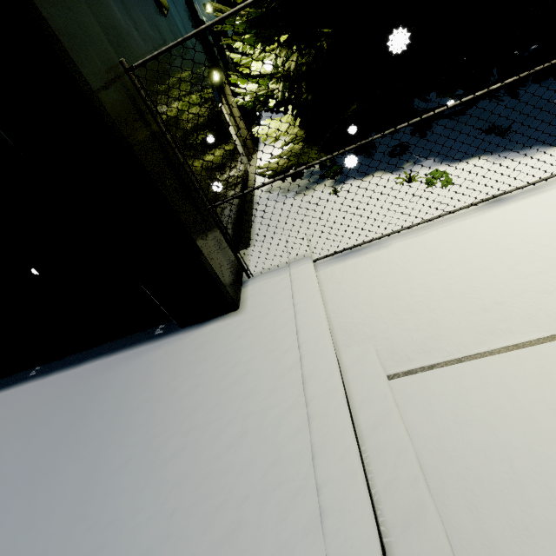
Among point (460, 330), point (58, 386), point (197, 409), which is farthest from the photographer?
point (58, 386)

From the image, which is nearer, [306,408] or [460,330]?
[306,408]

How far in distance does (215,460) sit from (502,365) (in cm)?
264

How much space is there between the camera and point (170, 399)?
319 cm

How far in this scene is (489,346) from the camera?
2.60 m

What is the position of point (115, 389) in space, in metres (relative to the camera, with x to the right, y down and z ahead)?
(-2.14, 1.47, 3.66)

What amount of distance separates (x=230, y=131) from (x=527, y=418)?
9838mm

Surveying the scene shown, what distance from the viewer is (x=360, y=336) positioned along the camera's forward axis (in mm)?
3051

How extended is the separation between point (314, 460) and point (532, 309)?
2.45 metres

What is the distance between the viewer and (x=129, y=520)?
236cm

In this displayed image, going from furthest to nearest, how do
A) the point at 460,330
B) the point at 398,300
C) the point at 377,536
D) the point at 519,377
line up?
the point at 398,300 > the point at 460,330 > the point at 519,377 > the point at 377,536

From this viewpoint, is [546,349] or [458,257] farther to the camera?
[458,257]

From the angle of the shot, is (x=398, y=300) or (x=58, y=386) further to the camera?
(x=58, y=386)

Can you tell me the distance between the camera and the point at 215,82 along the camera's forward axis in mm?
8867

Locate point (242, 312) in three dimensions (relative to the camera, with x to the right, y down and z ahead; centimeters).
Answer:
(-49, 48, 386)

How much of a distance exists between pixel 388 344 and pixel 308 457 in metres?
1.37

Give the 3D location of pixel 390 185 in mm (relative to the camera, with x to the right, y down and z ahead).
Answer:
(2128, -1750, 5258)

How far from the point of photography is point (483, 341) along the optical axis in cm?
264

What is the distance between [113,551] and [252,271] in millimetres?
3395

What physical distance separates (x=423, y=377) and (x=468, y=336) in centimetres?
63

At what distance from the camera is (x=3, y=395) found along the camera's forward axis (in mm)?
4617

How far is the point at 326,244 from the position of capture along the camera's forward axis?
4.59 metres

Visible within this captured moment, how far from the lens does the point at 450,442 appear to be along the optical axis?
2152 mm
